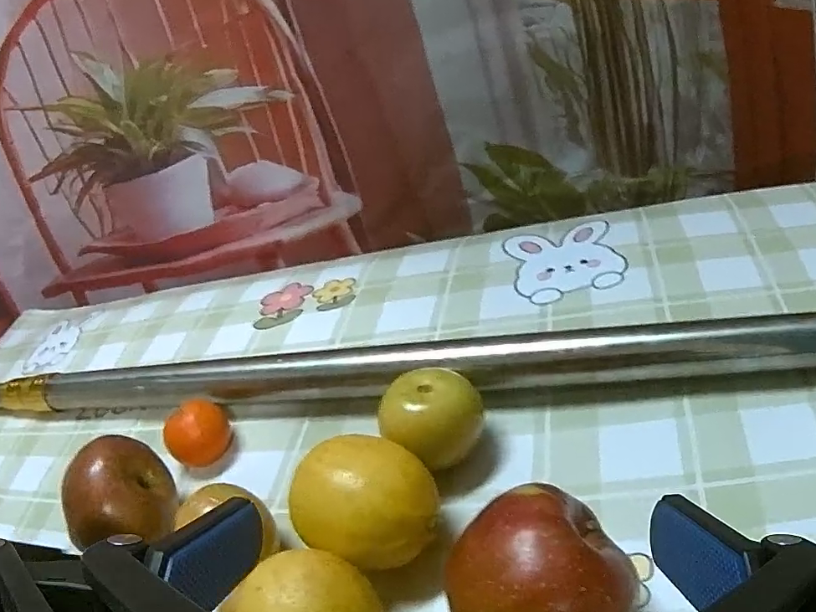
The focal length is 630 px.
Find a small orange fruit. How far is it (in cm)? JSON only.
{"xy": [198, 433], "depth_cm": 31.8}
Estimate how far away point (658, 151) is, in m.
0.584
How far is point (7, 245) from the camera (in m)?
0.670
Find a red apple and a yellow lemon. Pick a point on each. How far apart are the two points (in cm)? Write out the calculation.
Red apple: at (542, 591), depth: about 17.3 cm
Yellow lemon: at (361, 496), depth: about 22.7 cm
Difference across the image: about 6.3 cm
Depth difference = 22.7 - 17.3 = 5.4 cm
Distance = sqrt(difference across the image^2 + depth difference^2) = sqrt(6.3^2 + 5.4^2) = 8.3 cm
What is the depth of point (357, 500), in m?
0.227
